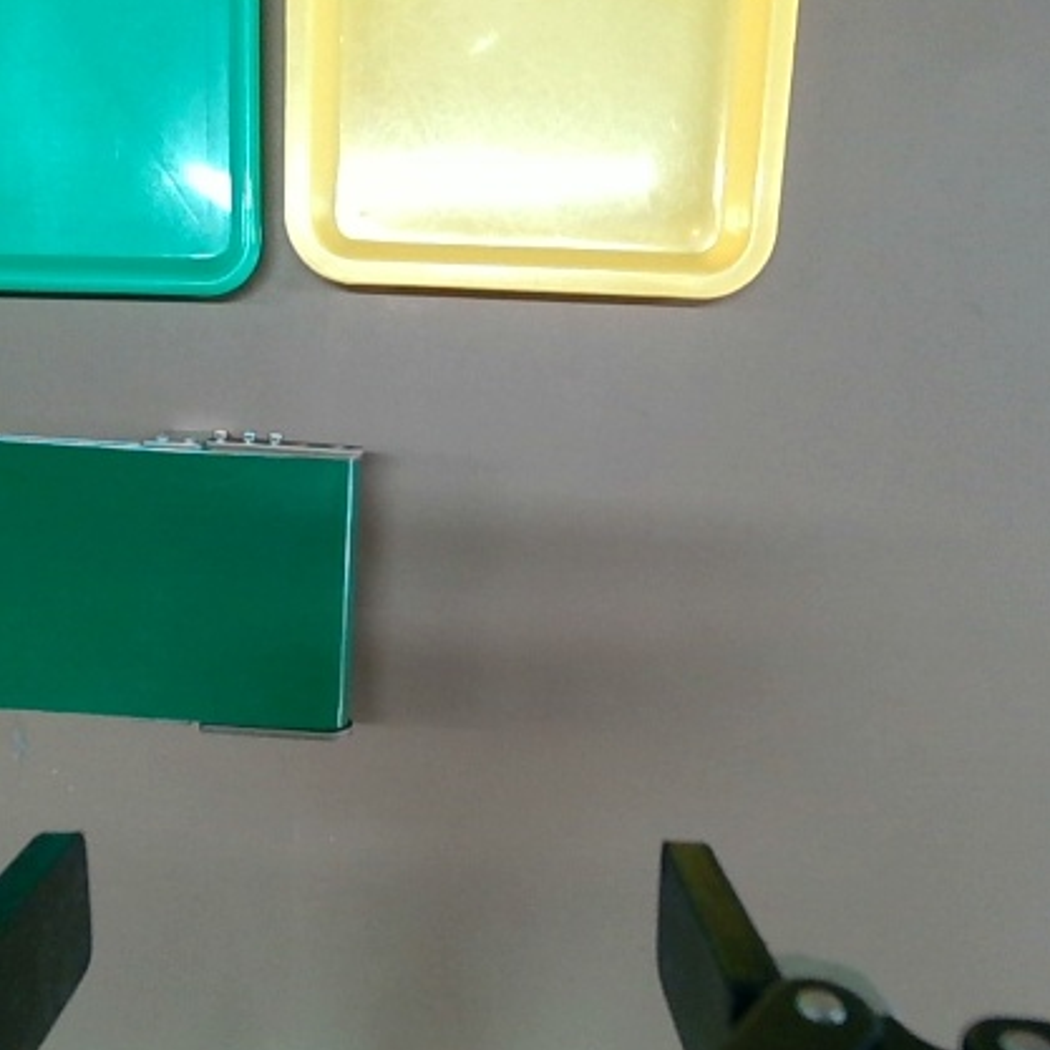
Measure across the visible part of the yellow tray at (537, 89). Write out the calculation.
Physical span ≈ 26.5 cm
Edges: (288, 99), (786, 99)
Apparent span = 786 − 288 = 498 px
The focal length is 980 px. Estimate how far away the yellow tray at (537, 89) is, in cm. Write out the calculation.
Distance from the camera = focal length × physical span ÷ apparent span = 980 × 26.5 ÷ 498 = 52.1 cm
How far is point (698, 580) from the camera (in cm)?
58.2
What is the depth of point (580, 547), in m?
0.580
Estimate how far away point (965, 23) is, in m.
0.524
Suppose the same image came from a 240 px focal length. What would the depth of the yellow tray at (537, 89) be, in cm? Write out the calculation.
Distance from the camera = focal length × physical span ÷ apparent span = 240 × 26.5 ÷ 498 = 12.8 cm
